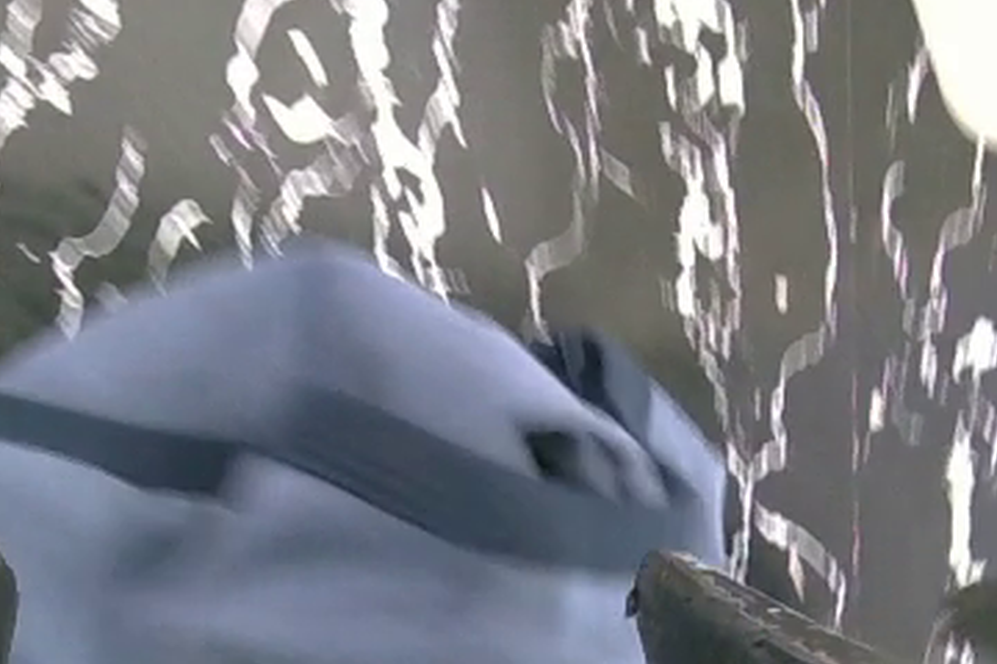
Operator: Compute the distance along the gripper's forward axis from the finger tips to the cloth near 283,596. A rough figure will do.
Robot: Roughly 2 cm ahead of the tips.
